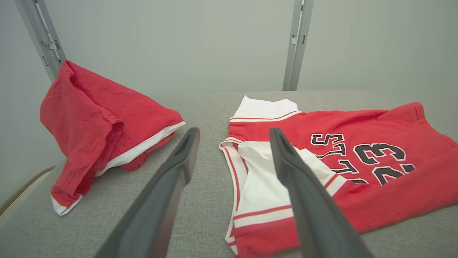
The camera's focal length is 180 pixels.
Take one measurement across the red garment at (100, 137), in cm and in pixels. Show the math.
Real size ~ 19.4 cm
Opposite edges: (61, 214), (126, 87)
Size in pixels = sqrt((126 - 61)**2 + (214 - 87)**2) = 143 px
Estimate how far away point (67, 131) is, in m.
0.243
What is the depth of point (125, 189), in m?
0.242
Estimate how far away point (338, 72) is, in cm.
83.0
